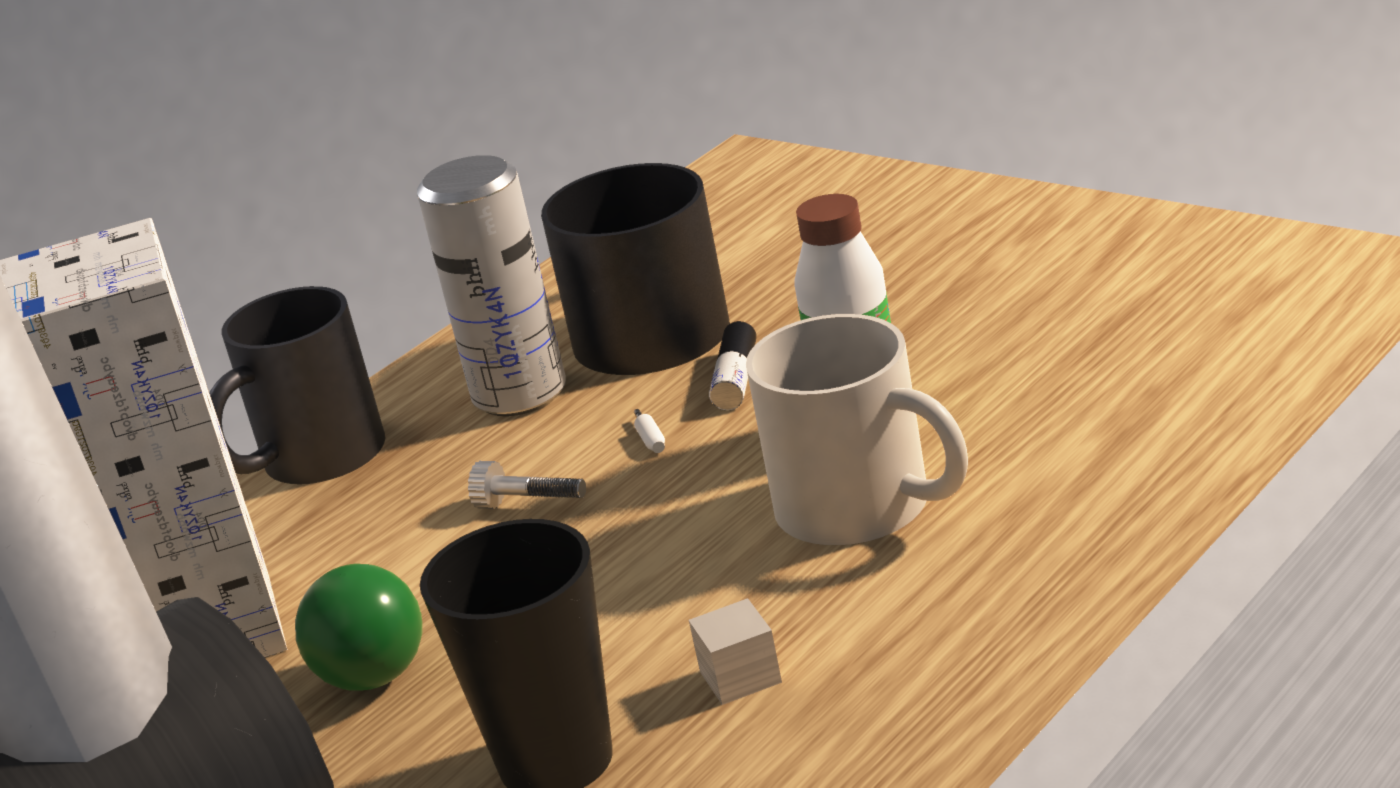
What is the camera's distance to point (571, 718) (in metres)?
0.907

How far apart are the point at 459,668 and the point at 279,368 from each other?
12.16 inches

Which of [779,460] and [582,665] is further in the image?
[779,460]

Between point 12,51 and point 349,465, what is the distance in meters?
3.470

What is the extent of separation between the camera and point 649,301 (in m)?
1.208

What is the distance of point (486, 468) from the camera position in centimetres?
112.3

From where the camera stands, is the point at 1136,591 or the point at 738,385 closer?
the point at 1136,591

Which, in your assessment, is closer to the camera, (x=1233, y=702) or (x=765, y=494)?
(x=1233, y=702)

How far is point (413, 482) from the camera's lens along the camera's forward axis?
46.12 inches

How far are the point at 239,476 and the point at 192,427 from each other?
8.71 inches

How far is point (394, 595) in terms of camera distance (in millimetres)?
995

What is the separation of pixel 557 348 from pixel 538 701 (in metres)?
0.354

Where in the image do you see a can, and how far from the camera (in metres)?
(492, 284), 1.171 metres

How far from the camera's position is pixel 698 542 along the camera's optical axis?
1073 mm

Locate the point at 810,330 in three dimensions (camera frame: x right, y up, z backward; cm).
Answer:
(5.3, 3.0, -107.4)

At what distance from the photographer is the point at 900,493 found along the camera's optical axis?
3.431ft

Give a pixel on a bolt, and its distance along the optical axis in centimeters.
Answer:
[498, 485], 112.4 centimeters

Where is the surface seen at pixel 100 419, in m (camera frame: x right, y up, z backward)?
(-0.261, -0.011, -0.978)

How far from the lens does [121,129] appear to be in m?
3.889
